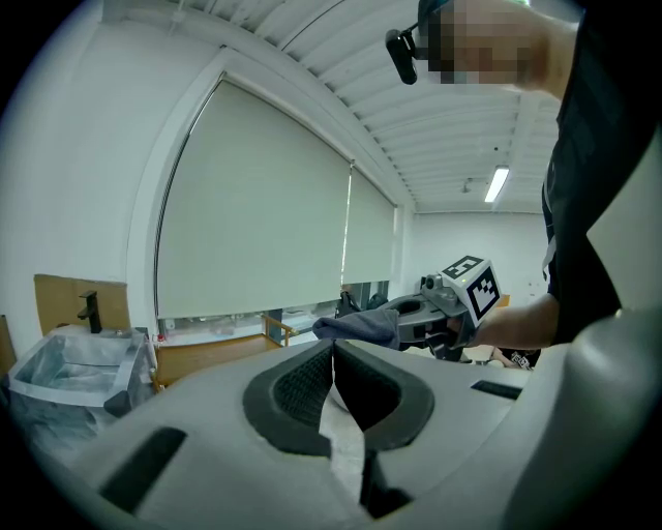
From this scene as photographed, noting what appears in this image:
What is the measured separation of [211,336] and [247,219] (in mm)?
1077

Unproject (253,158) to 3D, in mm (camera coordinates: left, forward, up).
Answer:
(628, 1056, 822)

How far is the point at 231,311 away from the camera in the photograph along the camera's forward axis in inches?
37.76

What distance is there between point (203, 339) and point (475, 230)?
5.20 metres

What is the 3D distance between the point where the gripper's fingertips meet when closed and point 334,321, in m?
0.07

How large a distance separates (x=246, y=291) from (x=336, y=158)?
1.91 m

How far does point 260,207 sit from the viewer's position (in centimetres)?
113.1

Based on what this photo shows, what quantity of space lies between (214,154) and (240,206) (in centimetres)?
43.4

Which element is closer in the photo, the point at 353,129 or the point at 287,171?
the point at 287,171

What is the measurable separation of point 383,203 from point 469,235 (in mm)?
2377

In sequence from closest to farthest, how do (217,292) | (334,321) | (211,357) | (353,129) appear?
(334,321), (211,357), (217,292), (353,129)

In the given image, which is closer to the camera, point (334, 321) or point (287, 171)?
point (334, 321)

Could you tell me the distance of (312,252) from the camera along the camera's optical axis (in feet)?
5.13

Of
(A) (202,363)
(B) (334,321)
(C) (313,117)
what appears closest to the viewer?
(B) (334,321)

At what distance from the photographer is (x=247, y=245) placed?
1.07 m

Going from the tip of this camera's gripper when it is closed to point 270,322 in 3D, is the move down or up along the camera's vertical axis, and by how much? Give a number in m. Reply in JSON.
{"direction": "down", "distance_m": 0.354}

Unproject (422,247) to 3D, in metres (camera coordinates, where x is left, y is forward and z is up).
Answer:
(-2.377, 3.769, 0.336)

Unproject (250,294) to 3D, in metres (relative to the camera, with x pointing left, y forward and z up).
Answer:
(0.603, 1.077, -0.252)

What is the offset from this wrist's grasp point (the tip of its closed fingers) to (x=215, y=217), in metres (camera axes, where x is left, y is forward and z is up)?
(0.781, 0.775, 0.339)

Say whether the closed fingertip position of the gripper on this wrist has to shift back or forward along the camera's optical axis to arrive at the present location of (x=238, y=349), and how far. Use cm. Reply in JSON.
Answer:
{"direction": "forward", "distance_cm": 63.8}

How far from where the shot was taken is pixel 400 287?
336.4 cm

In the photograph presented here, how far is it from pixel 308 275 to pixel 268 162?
3.614 ft

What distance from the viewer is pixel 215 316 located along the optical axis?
0.88 m

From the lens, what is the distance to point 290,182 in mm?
1339

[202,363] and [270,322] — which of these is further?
[270,322]

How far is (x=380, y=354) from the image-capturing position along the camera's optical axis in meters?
0.08

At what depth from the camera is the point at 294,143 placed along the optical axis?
1345mm
